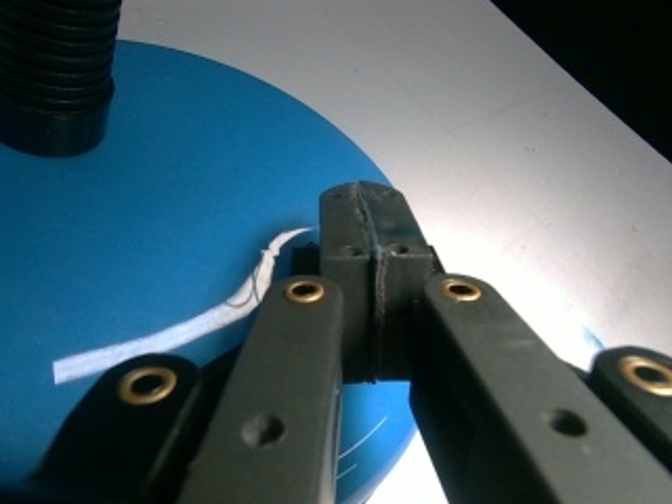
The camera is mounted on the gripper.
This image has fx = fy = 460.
Between the spot at (654, 72) and the spot at (603, 206), what's the distance? Report lengths in cm. Tell me briefly.
The estimated distance from the spot at (603, 206) to the spot at (654, 72) is 22.3 centimeters.
Between the spot at (515, 28) and the spot at (540, 143), what's the distance? Report lengths in cm. Tell me briefly.
The estimated distance from the spot at (540, 143) to the spot at (515, 28) is 22.1 centimeters.
Between the spot at (55, 34) and the spot at (78, 318), what's the distance? Report lengths in cm. Tell me briefly.
The estimated distance from the spot at (78, 318) to the spot at (55, 34) is 4.9 centimeters.
